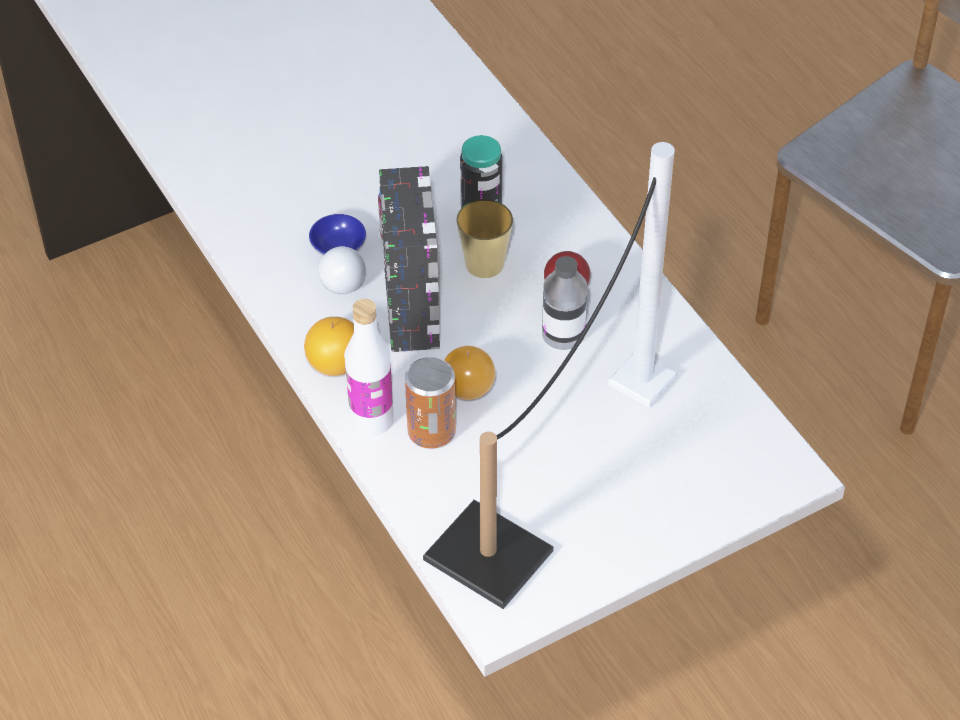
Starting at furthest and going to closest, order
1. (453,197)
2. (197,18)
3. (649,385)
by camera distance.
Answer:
(197,18), (453,197), (649,385)

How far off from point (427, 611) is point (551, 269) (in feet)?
3.343

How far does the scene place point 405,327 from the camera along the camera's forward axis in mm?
2869

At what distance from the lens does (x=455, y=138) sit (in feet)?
10.444

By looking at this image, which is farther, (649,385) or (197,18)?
(197,18)

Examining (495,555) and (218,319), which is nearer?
(495,555)

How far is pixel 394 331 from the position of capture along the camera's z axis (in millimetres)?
2873

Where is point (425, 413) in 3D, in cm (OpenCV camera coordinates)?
(-7.2, 7.1, 273.5)

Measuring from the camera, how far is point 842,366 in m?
4.112

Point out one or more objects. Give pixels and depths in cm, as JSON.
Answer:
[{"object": "cup", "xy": [484, 236], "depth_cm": 301.2}, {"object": "ball", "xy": [342, 269], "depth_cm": 293.0}]

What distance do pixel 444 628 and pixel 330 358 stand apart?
1.027m

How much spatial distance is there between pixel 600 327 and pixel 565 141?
1.646 m

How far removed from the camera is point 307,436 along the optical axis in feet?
13.133

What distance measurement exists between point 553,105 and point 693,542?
2066 millimetres

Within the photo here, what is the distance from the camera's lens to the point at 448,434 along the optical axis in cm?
278.5

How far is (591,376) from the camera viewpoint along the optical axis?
2879 mm

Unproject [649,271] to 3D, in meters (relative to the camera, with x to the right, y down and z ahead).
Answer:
(0.219, -0.115, 2.677)

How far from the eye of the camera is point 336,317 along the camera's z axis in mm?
2856
